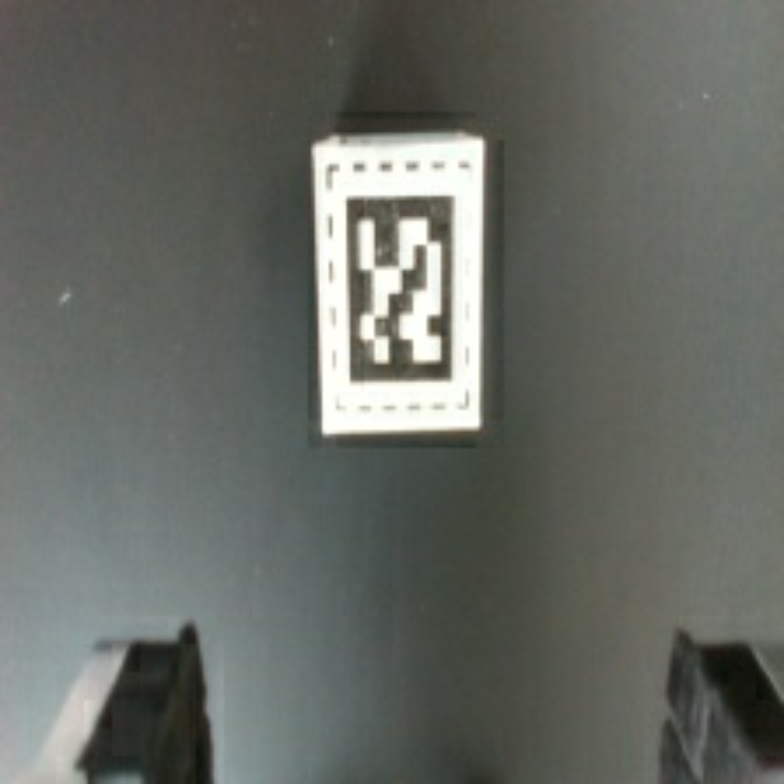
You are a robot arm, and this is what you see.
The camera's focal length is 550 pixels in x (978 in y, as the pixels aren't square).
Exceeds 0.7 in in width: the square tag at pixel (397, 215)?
Yep
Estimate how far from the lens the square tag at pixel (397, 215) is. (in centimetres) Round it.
Around 10 cm
